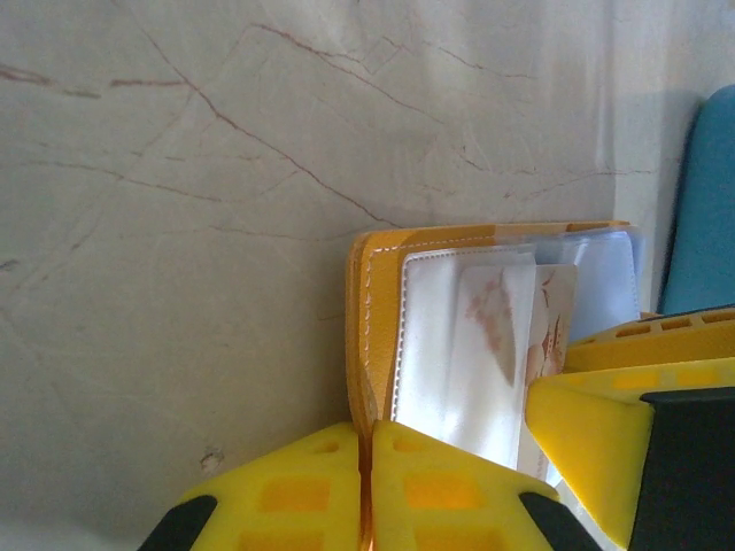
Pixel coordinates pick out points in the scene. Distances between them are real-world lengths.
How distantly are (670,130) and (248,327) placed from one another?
0.774 feet

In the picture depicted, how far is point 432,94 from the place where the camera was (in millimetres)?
100

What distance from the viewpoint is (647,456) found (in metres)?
0.092

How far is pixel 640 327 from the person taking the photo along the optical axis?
0.145 metres

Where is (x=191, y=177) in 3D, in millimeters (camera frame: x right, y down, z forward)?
(-25, -15, 67)

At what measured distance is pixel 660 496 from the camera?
0.300 ft

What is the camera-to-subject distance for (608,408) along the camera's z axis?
98 mm

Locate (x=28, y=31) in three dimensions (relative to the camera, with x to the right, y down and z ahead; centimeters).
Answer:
(-3.8, -2.8, 5.2)

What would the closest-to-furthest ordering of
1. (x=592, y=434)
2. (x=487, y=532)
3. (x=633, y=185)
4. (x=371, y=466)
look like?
(x=487, y=532)
(x=371, y=466)
(x=592, y=434)
(x=633, y=185)

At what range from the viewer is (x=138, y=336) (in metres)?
0.066

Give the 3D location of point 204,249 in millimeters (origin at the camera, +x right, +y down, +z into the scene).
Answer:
(-24, -4, 70)

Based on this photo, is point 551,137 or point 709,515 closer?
point 709,515

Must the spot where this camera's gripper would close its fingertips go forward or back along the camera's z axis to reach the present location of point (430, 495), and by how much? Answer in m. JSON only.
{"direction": "back", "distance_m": 0.022}

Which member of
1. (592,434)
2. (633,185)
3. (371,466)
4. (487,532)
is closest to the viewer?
(487,532)

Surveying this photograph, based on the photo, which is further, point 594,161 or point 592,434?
point 594,161

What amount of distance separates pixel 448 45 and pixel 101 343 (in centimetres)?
9.1

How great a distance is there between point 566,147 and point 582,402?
0.085m

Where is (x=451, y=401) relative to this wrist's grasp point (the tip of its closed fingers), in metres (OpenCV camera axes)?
(0.022, -0.005, 0.018)

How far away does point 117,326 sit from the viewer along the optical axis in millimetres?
64

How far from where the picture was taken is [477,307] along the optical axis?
0.367 feet

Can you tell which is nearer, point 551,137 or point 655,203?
point 551,137

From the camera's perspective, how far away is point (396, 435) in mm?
82

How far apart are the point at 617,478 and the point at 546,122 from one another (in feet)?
0.323

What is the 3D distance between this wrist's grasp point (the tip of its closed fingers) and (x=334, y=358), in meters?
0.019

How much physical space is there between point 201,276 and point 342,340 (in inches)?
1.34

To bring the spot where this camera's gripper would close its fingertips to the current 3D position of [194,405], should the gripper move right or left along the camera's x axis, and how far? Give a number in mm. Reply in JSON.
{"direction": "left", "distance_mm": 28}

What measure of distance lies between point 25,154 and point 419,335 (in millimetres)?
76
